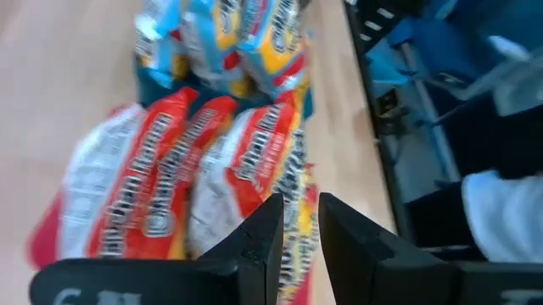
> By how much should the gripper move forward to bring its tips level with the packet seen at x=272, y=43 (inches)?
6.0 inches.
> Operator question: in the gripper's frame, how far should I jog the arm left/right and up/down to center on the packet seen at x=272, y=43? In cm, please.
Left: 1.2 centimetres / up: 6.5 centimetres.
